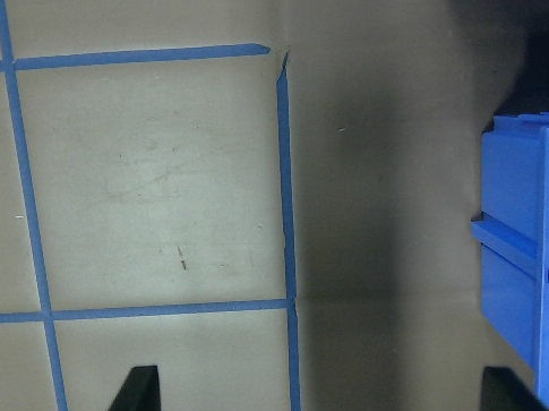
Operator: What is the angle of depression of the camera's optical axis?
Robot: 78°
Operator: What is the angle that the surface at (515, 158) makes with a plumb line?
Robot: 1°
